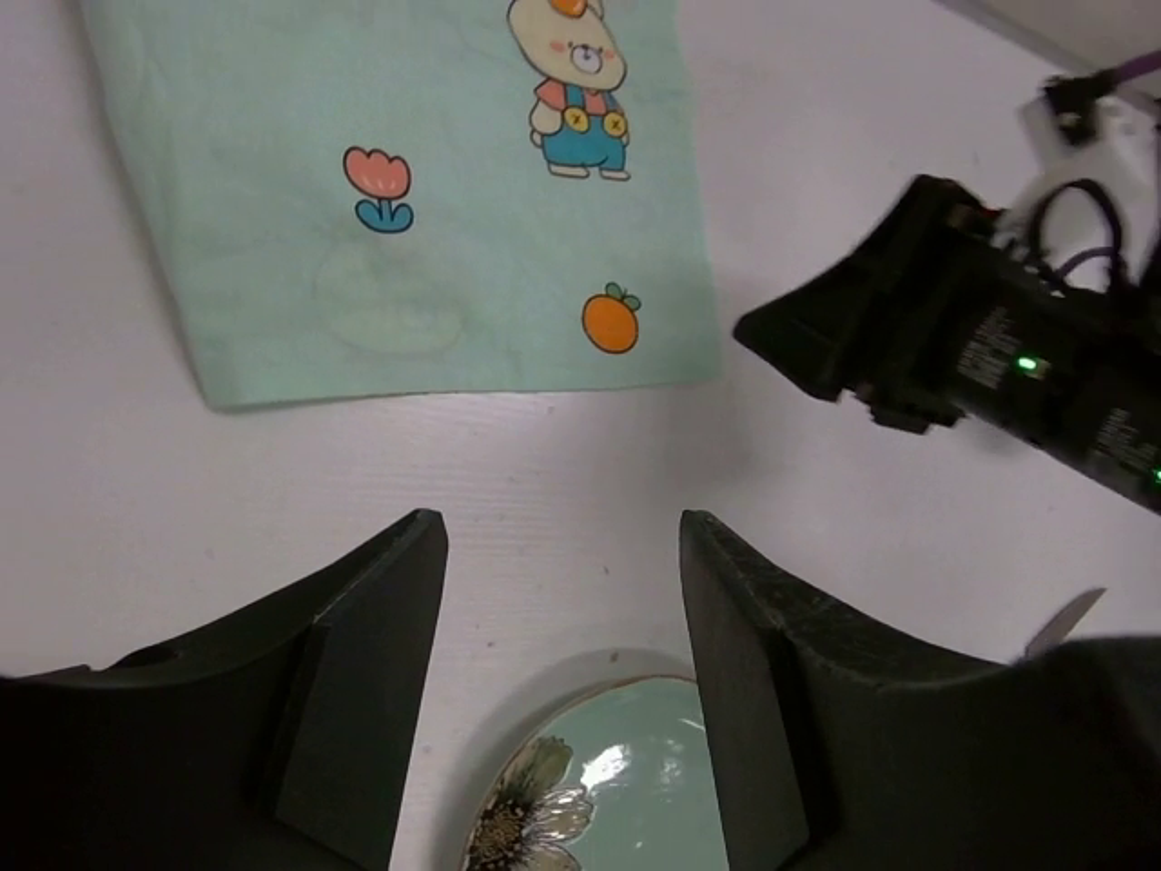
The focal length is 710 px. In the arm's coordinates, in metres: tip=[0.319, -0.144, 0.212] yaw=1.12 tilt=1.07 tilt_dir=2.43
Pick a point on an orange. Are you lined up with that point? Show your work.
Orange: at (610, 313)
Going straight down, the gripper lands at: (387, 529)
Gap right in the image ≈ 0.117 m
Gap up in the image ≈ 0.118 m
Image right, in the arm's axes = (cos(yaw), sin(yaw)) = (cos(1.12), sin(1.12)) = (0.436, 0.900)
Image up, in the arm's axes = (-sin(yaw), cos(yaw)) = (-0.900, 0.436)
Move = gap right * image right + gap up * image up = 0.117 * (0.436, 0.900) + 0.118 * (-0.900, 0.436) = (-0.055, 0.157) m
Goal = tip + move = (0.319, -0.144) + (-0.055, 0.157) = (0.264, 0.013) m
Distance to move = sqrt((-0.055)^2 + 0.157^2) = 0.166 m
Lined up (within 0.02 m)? 0.166 >= 0.02, so no
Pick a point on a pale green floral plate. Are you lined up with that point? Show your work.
Pale green floral plate: at (606, 790)
Going straight down, the gripper lands at: (387, 529)
Gap right in the image ≈ 0.115 m
Gap up in the image ≈ -0.137 m
Image right, in the arm's axes = (cos(yaw), sin(yaw)) = (cos(1.12), sin(1.12)) = (0.436, 0.900)
Image up, in the arm's axes = (-sin(yaw), cos(yaw)) = (-0.900, 0.436)
Move = gap right * image right + gap up * image up = 0.115 * (0.436, 0.900) + (-0.137) * (-0.900, 0.436) = (0.173, 0.044) m
Goal = tip + move = (0.319, -0.144) + (0.173, 0.044) = (0.492, -0.100) m
Distance to move = sqrt(0.173^2 + 0.044^2) = 0.179 m
Lined up (within 0.02 m)? 0.179 >= 0.02, so no
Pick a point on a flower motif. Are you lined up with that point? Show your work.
Flower motif: at (534, 815)
Going straight down, the gripper lands at: (387, 529)
Gap right in the image ≈ 0.072 m
Gap up in the image ≈ -0.140 m
Image right, in the arm's axes = (cos(yaw), sin(yaw)) = (cos(1.12), sin(1.12)) = (0.436, 0.900)
Image up, in the arm's axes = (-sin(yaw), cos(yaw)) = (-0.900, 0.436)
Move = gap right * image right + gap up * image up = 0.072 * (0.436, 0.900) + (-0.140) * (-0.900, 0.436) = (0.157, 0.004) m
Goal = tip + move = (0.319, -0.144) + (0.157, 0.004) = (0.476, -0.140) m
Distance to move = sqrt(0.157^2 + 0.004^2) = 0.157 m
Lined up (within 0.02 m)? 0.157 >= 0.02, so no
